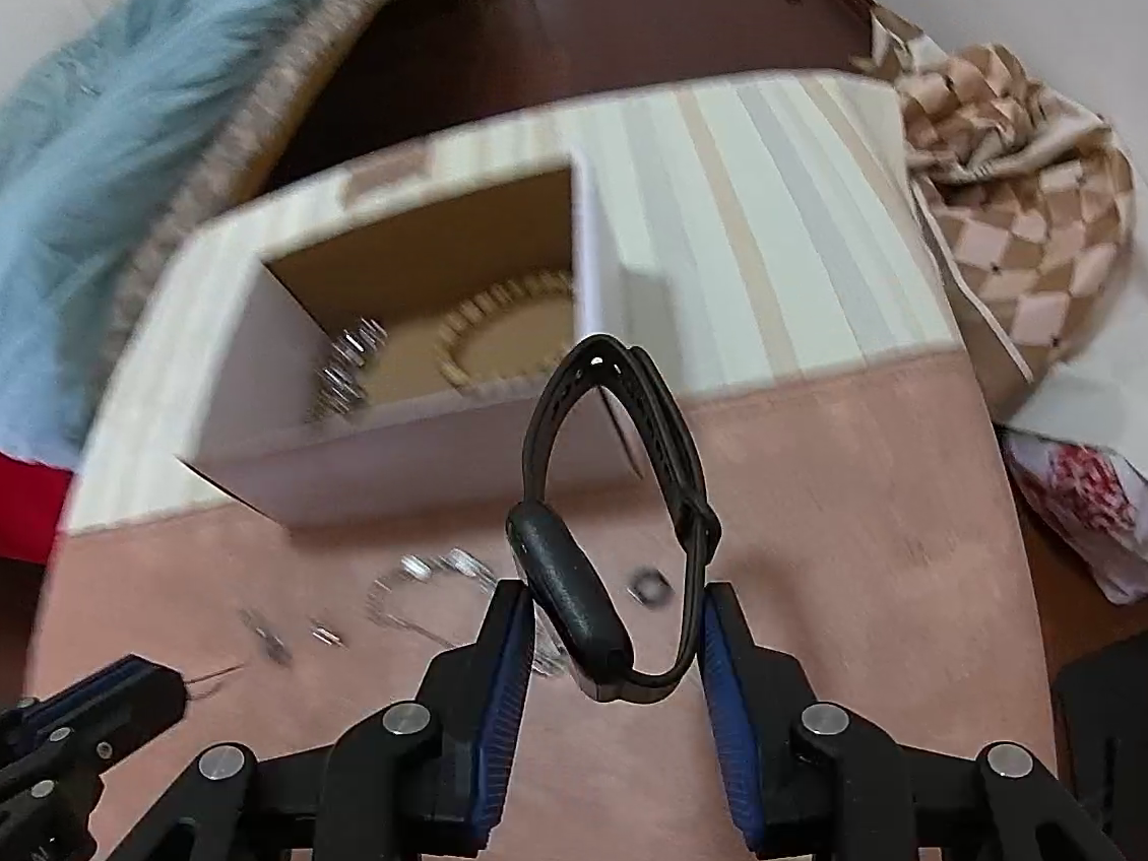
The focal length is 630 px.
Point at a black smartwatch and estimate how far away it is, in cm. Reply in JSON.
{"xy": [558, 572], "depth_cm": 10.9}
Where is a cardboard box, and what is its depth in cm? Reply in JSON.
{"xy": [428, 443], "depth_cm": 21.3}
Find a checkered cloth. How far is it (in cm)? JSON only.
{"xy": [1021, 178], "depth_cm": 55.8}
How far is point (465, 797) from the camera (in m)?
0.07
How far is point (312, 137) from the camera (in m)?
1.49
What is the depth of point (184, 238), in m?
0.55
